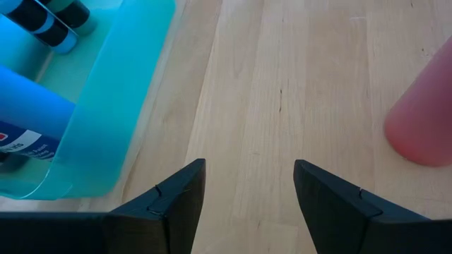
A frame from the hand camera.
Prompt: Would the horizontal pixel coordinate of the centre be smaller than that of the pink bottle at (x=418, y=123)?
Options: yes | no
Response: yes

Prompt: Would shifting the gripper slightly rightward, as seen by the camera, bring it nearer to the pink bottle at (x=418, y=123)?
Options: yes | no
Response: yes

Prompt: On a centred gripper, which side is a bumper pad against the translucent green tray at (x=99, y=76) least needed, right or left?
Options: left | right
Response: right

